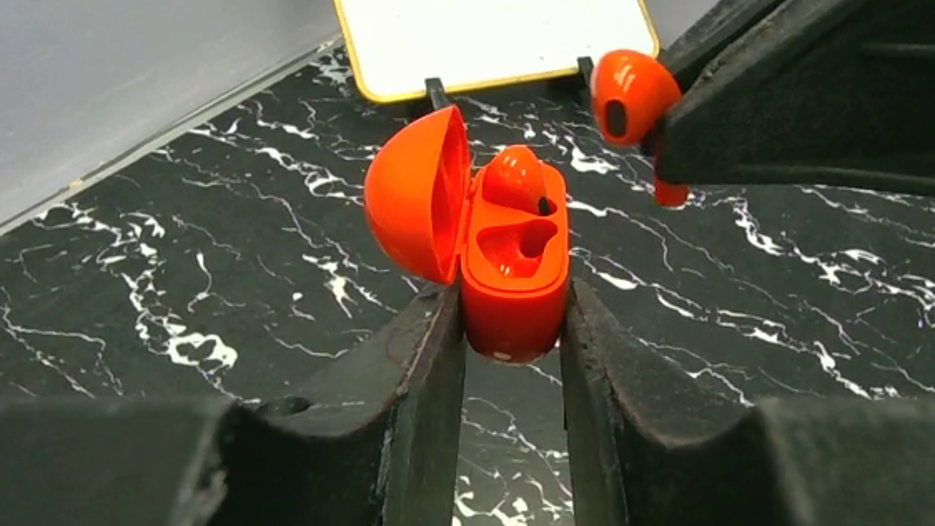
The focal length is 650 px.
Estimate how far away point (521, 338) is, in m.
0.122
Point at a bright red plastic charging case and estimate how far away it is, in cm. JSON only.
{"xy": [430, 215], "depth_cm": 11.3}
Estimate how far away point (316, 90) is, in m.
0.590
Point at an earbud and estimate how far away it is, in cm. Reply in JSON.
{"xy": [516, 185], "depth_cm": 13.7}
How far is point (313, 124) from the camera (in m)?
0.551
